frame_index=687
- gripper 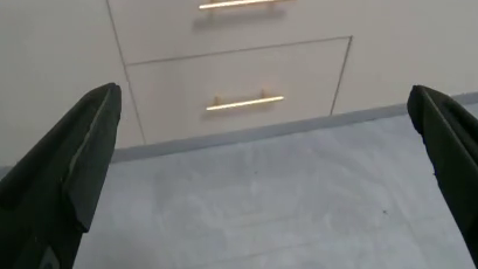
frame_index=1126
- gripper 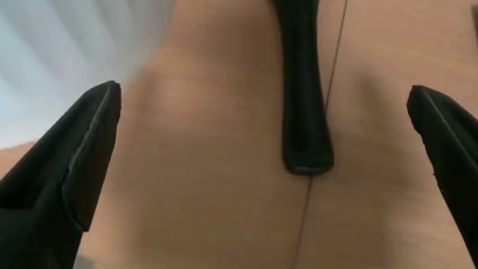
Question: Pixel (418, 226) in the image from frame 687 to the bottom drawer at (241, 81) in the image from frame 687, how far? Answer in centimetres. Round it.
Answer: Around 46 cm, point to point.

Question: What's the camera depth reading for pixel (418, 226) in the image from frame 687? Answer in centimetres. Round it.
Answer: Roughly 79 cm from the viewpoint.

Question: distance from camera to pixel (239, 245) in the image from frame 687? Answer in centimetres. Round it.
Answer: Close to 75 cm.

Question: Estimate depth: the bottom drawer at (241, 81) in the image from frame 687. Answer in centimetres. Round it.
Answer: That's 76 cm.

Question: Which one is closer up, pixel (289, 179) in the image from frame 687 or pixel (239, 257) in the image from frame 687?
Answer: Pixel (239, 257) in the image from frame 687 is in front.

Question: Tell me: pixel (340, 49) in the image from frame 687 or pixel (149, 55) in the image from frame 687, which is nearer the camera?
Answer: Looks like pixel (149, 55) in the image from frame 687.

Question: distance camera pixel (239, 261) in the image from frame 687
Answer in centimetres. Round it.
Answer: That's 73 cm.

